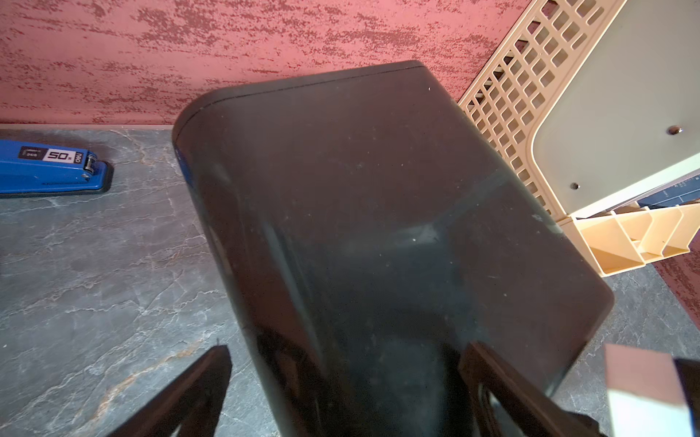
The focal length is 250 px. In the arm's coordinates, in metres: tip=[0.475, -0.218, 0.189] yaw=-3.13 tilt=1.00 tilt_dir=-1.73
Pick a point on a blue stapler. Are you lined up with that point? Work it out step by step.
Blue stapler: at (66, 175)
Going straight down, the gripper lands at: (347, 355)
Offset right in the image: about -0.245 m
Offset up in the image: about 0.148 m
Image right, in the arm's axes = (cos(yaw), sin(yaw)) = (cos(-3.13), sin(-3.13)) = (-1.000, -0.012)
Image up, in the arm's axes = (-sin(yaw), cos(yaw)) = (0.012, -1.000)
Move = offset right * image right + offset up * image up = -0.245 * (-1.000, -0.012) + 0.148 * (0.012, -1.000) = (0.247, -0.145) m
Goal = tip + move = (0.475, -0.218) + (0.247, -0.145) = (0.722, -0.363) m
Distance to move = sqrt(0.247^2 + (-0.145)^2) = 0.286 m
Lined up (within 0.02 m)? 0.286 >= 0.02, so no
